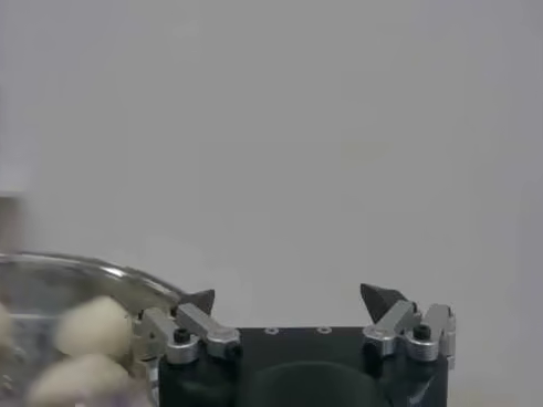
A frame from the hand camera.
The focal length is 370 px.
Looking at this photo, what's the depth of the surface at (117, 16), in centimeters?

83.5 centimeters

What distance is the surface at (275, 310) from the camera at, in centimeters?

59.8 centimeters

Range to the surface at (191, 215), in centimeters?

69.9 centimeters

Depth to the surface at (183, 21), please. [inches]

29.8 inches

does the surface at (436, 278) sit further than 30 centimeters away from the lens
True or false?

true

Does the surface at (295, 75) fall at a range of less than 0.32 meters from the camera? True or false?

false

